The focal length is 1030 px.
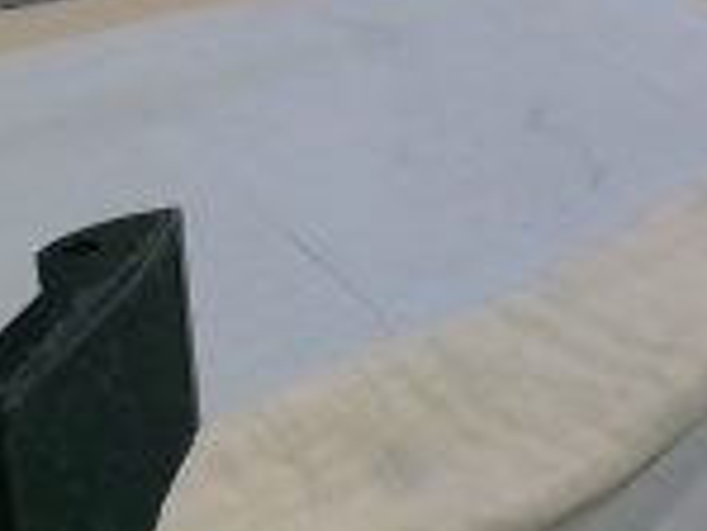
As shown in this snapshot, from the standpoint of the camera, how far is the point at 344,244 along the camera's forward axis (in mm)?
342

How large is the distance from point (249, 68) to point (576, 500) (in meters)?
0.26

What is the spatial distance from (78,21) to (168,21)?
4.4cm

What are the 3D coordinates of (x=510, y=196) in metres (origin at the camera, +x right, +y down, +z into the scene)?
(0.058, -0.025, 0.373)

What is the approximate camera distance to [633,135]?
417mm

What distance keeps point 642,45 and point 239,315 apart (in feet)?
0.92

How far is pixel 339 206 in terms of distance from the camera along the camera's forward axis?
0.36m

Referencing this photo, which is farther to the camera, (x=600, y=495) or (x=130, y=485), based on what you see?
(x=600, y=495)

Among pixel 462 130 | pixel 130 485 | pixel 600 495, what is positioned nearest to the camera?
pixel 130 485

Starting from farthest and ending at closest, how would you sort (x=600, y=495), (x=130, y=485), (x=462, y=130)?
(x=462, y=130), (x=600, y=495), (x=130, y=485)

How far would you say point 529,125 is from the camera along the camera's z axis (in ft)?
1.37

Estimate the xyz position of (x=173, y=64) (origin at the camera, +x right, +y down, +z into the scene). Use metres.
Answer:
(-0.073, -0.083, 0.430)

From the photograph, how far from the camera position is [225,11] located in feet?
1.55

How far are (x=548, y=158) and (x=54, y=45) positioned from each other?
207 mm

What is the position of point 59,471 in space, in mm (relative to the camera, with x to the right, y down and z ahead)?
(-20, 14, 76)

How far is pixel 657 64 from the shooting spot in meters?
0.47

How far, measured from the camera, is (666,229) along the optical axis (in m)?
0.33

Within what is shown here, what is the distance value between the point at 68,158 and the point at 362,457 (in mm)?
174

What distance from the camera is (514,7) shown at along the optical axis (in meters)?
0.51

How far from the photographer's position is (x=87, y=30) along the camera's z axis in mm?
454

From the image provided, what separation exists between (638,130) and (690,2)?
0.17m
